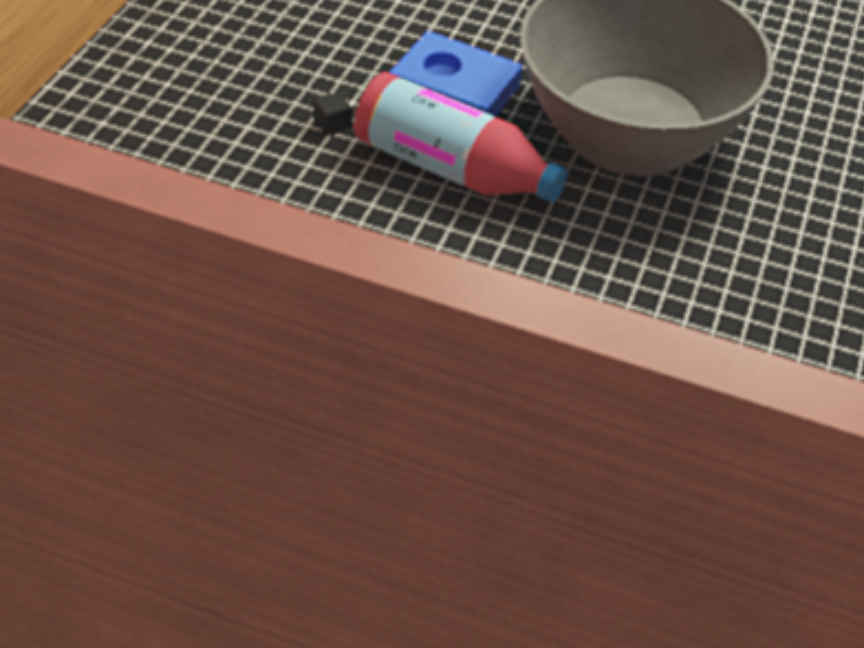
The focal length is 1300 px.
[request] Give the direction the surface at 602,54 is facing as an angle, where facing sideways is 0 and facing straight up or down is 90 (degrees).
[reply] 32°.
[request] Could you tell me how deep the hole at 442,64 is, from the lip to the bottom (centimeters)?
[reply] 1.5 centimetres.
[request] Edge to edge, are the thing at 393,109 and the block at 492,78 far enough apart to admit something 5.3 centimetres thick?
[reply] No.
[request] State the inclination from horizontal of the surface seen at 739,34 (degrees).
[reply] 74°.
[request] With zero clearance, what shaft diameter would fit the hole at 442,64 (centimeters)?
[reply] 3.6 centimetres.
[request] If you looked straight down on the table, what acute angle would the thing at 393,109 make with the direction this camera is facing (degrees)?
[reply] 61°.
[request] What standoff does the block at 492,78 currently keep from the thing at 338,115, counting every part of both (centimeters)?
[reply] 5.2 centimetres.
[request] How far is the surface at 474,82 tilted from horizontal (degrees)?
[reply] 0°.
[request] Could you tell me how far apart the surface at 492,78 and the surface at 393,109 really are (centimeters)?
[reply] 12.7 centimetres.
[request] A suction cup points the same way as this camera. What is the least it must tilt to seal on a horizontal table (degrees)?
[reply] 40°.
